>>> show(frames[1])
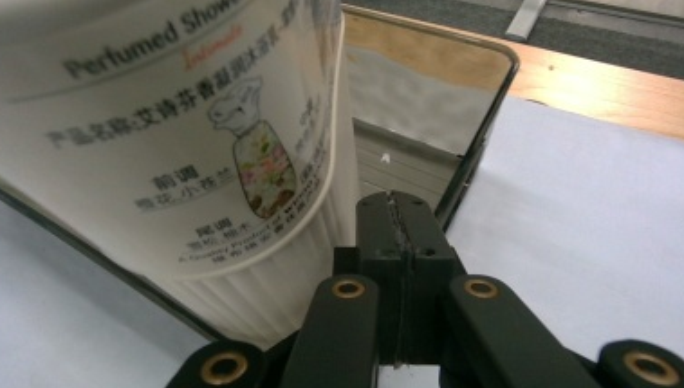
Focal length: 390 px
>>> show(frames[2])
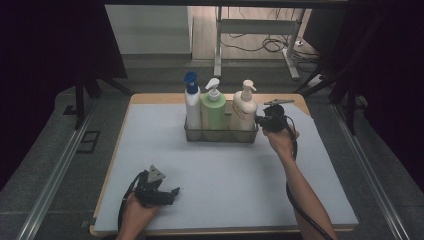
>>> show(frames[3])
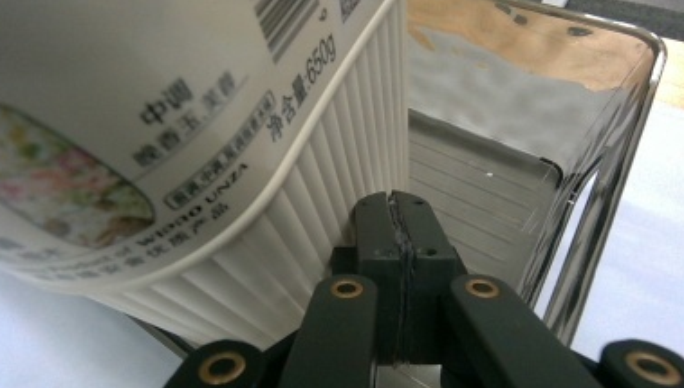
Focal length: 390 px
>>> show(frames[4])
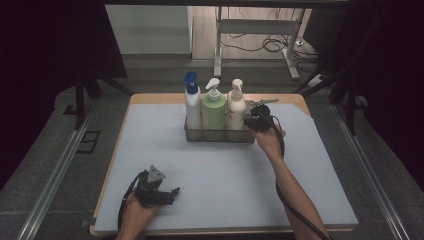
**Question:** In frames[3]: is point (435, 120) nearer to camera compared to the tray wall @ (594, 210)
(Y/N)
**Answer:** N

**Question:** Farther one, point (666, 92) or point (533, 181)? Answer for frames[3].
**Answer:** point (666, 92)

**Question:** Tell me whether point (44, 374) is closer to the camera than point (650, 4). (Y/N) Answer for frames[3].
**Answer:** Y

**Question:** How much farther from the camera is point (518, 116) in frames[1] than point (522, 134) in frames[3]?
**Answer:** 2.2 inches

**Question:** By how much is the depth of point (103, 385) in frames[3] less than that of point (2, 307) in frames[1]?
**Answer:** 1.7 inches

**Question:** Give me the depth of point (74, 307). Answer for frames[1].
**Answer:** approximately 7.9 inches

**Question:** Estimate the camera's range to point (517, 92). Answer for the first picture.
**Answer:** approximately 10.6 inches

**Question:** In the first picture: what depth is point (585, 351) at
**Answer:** approximately 6.5 inches

